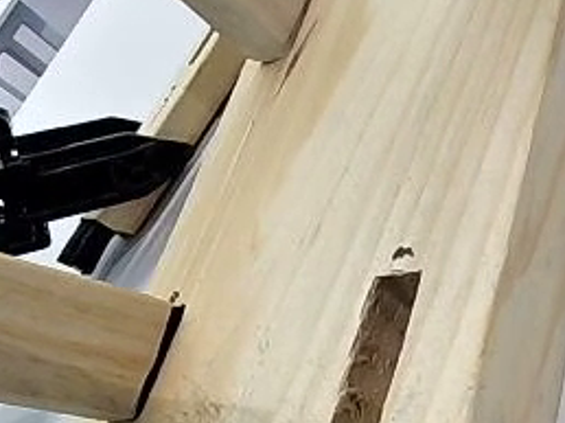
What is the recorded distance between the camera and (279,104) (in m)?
0.232

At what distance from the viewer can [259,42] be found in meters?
0.249

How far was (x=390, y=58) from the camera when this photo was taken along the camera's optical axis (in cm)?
19.1

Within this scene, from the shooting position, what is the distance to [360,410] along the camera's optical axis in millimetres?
122

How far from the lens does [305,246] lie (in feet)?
0.557

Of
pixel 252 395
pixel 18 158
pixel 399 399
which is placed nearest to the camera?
pixel 399 399

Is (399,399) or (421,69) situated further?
(421,69)

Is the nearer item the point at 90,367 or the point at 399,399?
the point at 399,399

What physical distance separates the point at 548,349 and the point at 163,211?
0.230 meters

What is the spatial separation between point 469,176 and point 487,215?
0.013 m

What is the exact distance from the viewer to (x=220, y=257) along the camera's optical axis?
0.669 ft

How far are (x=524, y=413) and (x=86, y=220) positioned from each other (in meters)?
0.263

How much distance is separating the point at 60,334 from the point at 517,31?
13.5cm

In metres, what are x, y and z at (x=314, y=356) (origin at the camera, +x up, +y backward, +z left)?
(-0.032, -0.142, -0.007)

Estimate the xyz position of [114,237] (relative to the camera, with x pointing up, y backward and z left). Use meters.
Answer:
(-0.014, -0.345, 0.086)

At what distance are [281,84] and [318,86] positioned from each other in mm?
28

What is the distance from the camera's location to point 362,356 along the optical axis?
0.429ft

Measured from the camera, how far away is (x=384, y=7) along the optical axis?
211 mm

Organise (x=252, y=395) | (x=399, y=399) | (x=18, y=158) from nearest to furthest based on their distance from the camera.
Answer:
(x=399, y=399) < (x=252, y=395) < (x=18, y=158)

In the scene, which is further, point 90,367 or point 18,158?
point 18,158

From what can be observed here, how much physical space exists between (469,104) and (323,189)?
0.145 ft

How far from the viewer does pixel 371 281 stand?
0.465ft

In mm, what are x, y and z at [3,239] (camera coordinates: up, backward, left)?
(-13, -301, 126)
